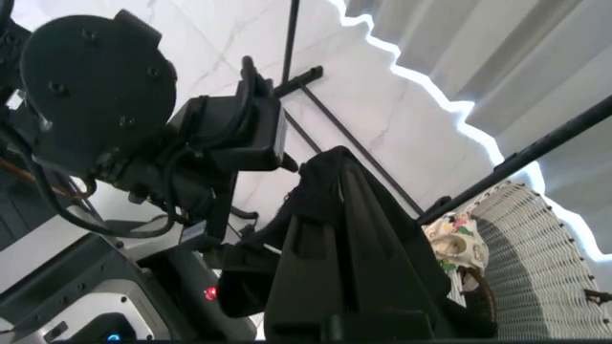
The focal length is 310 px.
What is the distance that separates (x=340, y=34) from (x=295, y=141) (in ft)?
1.974

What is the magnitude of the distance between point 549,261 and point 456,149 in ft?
2.076

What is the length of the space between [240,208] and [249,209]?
2.8 cm

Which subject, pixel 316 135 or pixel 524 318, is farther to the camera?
pixel 316 135

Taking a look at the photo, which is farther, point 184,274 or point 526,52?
point 526,52

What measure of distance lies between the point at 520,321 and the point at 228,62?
1.270 meters

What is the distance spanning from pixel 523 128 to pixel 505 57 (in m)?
0.254

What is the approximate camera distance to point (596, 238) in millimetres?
1063

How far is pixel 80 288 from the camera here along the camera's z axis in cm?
40.7

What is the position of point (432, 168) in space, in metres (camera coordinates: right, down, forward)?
(0.493, -0.011, 1.175)

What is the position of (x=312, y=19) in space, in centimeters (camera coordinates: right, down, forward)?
(4.2, -69.4, 140.8)

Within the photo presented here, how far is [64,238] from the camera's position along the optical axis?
41.2 cm

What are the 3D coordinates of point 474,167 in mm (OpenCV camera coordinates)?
(669, -15, 1198)

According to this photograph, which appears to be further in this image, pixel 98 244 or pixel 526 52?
pixel 526 52

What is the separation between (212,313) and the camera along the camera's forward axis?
654 mm

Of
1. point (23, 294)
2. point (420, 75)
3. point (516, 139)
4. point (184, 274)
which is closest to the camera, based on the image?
point (23, 294)

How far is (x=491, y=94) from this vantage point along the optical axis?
42.85 inches

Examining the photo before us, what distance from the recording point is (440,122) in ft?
4.144

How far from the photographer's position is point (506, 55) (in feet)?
3.252

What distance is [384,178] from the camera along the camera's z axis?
112.7 cm

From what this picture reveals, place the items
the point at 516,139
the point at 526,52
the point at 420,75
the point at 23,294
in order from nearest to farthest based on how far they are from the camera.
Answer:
1. the point at 23,294
2. the point at 526,52
3. the point at 516,139
4. the point at 420,75

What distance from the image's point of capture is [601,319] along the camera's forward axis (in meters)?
0.557

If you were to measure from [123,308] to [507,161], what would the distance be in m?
0.731
